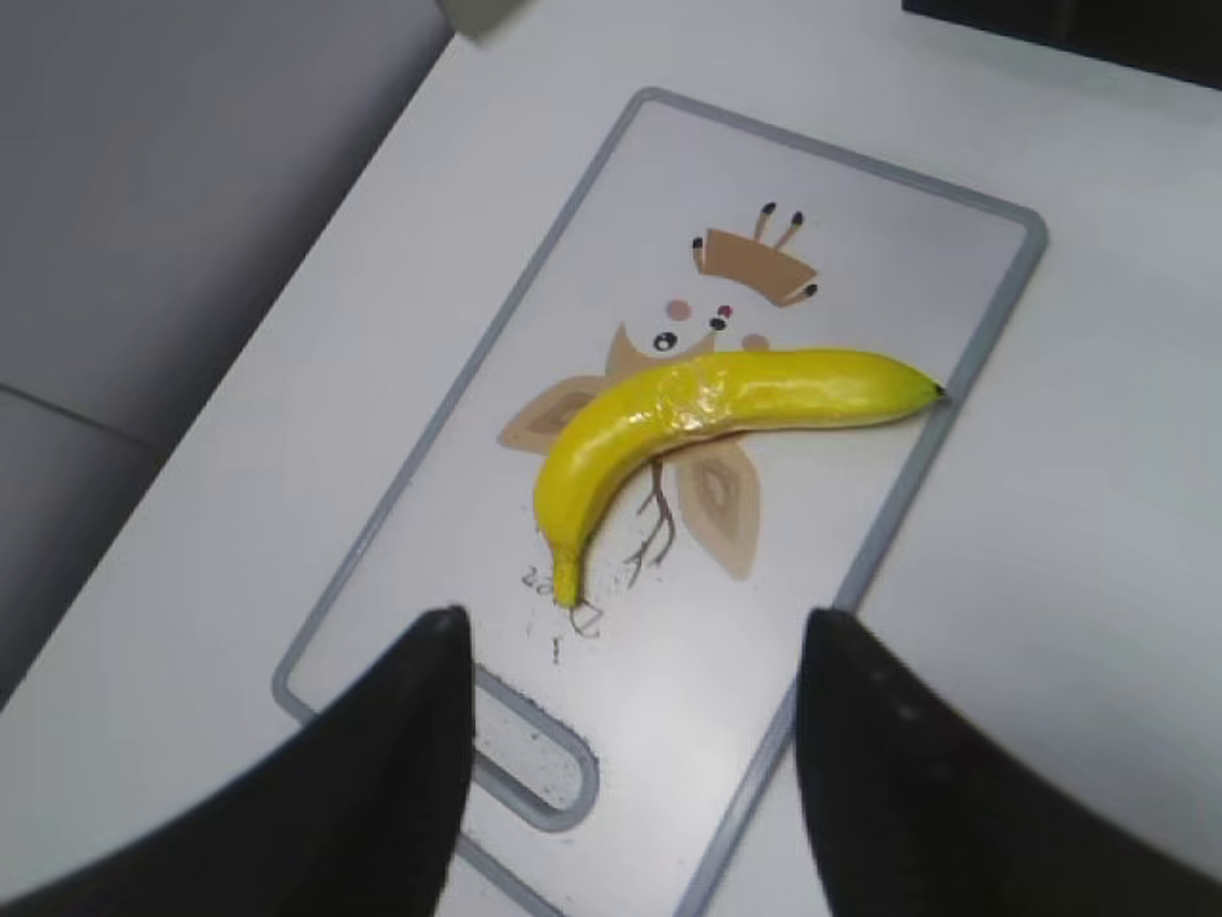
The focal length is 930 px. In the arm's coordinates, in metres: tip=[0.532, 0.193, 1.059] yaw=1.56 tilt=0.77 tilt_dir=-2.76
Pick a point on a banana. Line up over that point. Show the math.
Banana: at (697, 400)
Where the gripper would land: (875, 742)
Error right in the image: about -0.056 m
Error up in the image: about 0.135 m
Image right, in the arm's axes = (cos(yaw), sin(yaw)) = (cos(1.56), sin(1.56)) = (0.011, 1.000)
Image up, in the arm's axes = (-sin(yaw), cos(yaw)) = (-1.000, 0.011)
Move = error right * image right + error up * image up = -0.056 * (0.011, 1.000) + 0.135 * (-1.000, 0.011) = (-0.136, -0.055) m
Goal = tip + move = (0.532, 0.193) + (-0.136, -0.055) = (0.396, 0.138) m
Distance to move = sqrt((-0.136)^2 + (-0.055)^2) = 0.147 m
Lined up before the move (within 0.02 m)? 0.147 >= 0.02, so no
